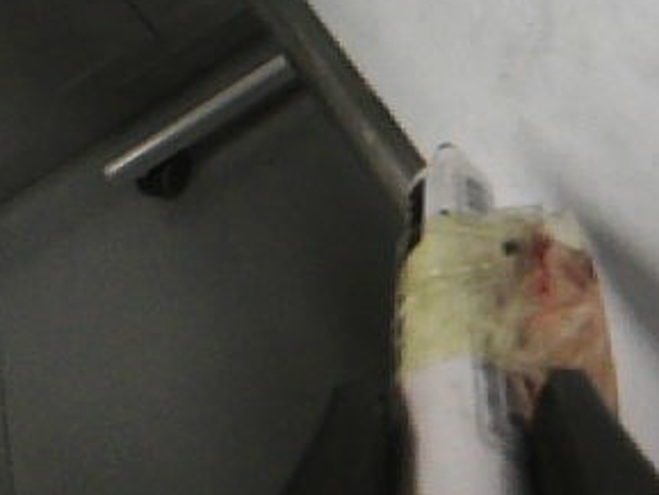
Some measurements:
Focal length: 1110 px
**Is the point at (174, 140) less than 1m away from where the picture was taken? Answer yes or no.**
No.

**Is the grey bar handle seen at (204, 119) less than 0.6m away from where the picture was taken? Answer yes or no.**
No.

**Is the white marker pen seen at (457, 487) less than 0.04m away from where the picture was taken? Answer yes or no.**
No.

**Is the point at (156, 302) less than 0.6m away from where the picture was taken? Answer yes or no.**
No.

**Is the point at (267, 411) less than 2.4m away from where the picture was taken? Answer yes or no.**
Yes.

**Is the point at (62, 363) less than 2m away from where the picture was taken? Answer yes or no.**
Yes.

